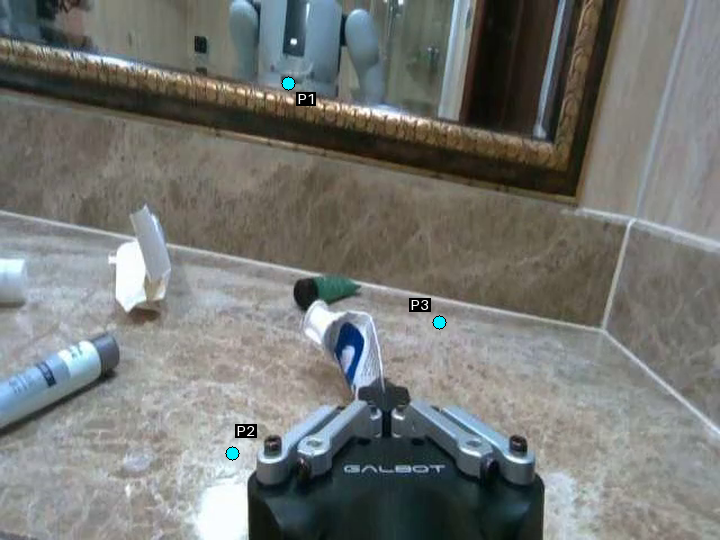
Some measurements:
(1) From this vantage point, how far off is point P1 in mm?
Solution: 483 millimetres
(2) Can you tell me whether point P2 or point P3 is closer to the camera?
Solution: point P2
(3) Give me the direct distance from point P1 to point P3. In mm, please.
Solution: 304 millimetres
